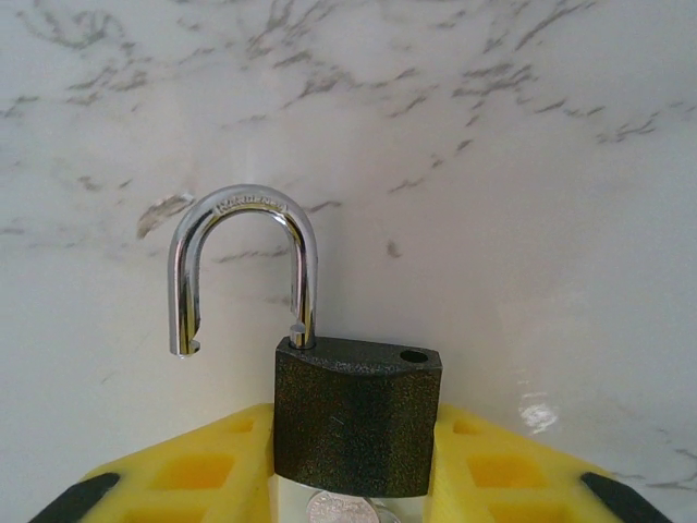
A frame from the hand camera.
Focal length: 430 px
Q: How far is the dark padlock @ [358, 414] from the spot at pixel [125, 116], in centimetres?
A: 7.5 cm
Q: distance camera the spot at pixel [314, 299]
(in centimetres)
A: Estimated at 8.4 cm.
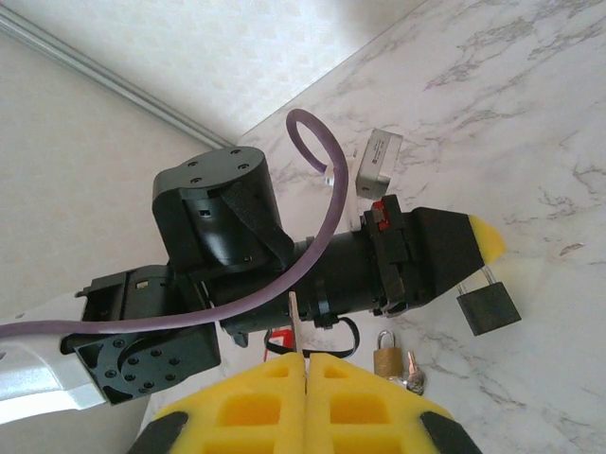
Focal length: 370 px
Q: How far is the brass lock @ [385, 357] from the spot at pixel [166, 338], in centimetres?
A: 18.3 cm
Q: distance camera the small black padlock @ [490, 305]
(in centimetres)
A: Estimated at 25.7 cm.
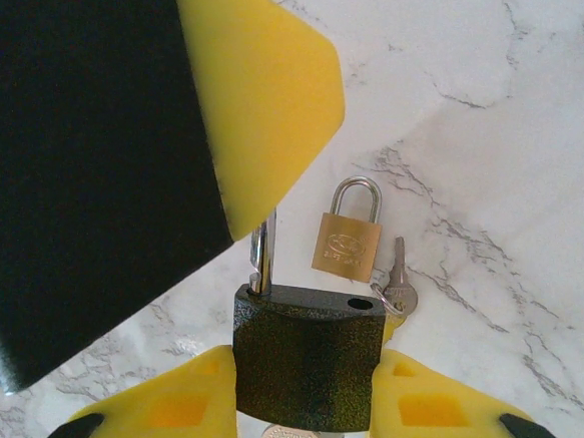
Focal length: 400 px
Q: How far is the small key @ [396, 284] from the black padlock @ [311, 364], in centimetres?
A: 8.9 cm
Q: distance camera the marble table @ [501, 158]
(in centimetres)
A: Estimated at 15.3 cm.
